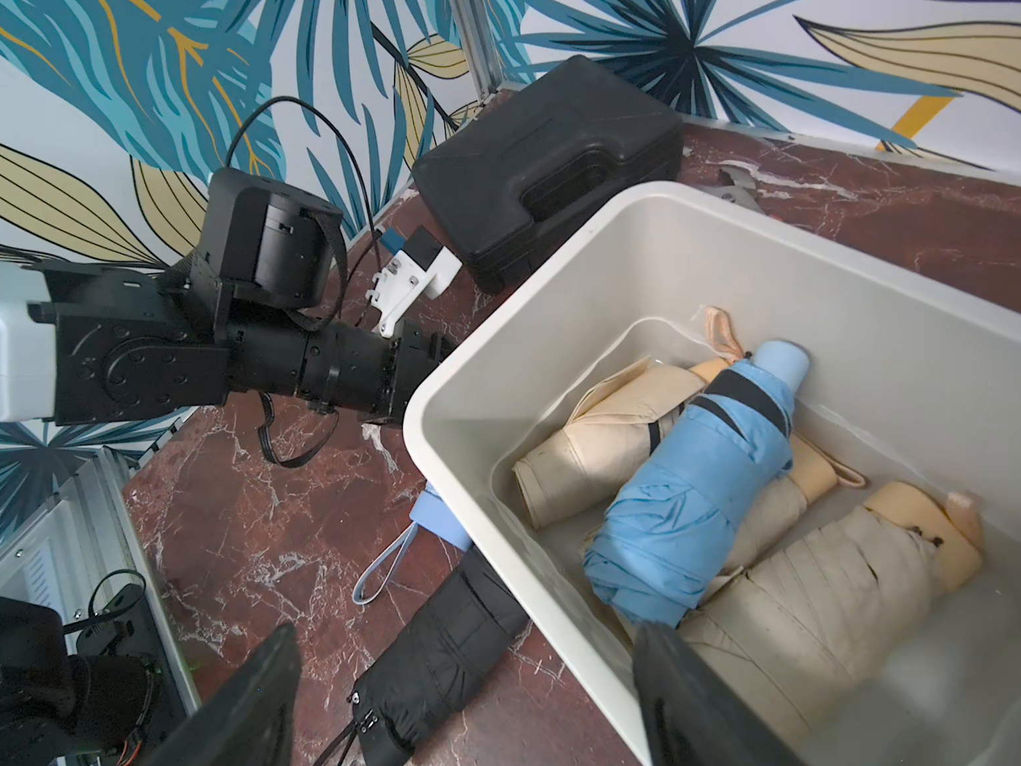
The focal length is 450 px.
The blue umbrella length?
Probably 16.7 cm.
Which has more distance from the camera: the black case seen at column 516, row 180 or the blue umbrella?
The black case lies farther out.
